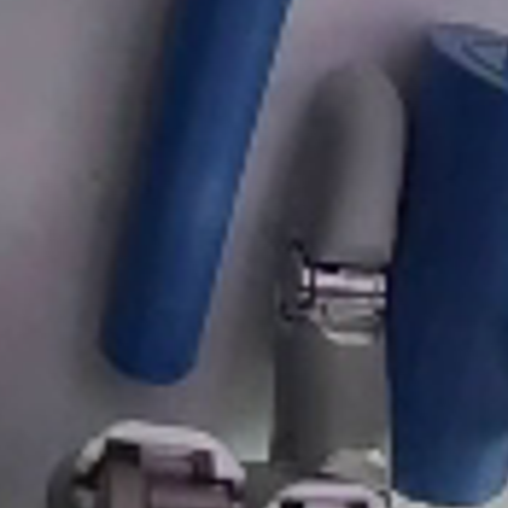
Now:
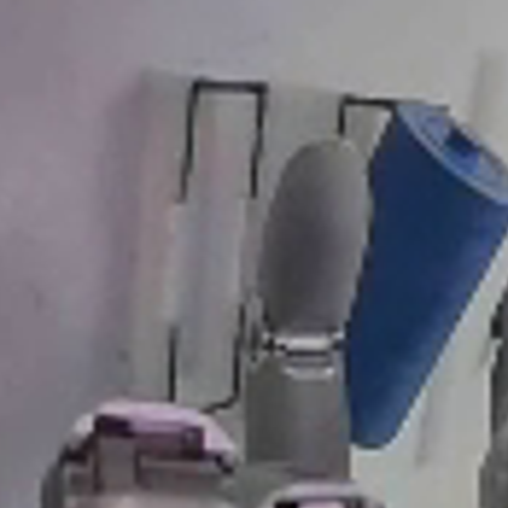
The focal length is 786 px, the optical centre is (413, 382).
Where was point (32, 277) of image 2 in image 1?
hidden
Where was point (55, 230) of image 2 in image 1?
hidden
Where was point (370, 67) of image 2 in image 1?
out of view
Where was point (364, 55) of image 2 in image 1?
out of view
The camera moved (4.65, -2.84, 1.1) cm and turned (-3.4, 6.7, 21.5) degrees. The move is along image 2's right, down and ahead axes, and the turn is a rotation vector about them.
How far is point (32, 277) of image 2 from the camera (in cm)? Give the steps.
Same point in image 1: hidden, so can't triangulate
Depth by eye: about 12.8 cm
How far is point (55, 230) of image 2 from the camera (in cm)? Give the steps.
Same point in image 1: hidden, so can't triangulate
Depth by eye: about 13.0 cm
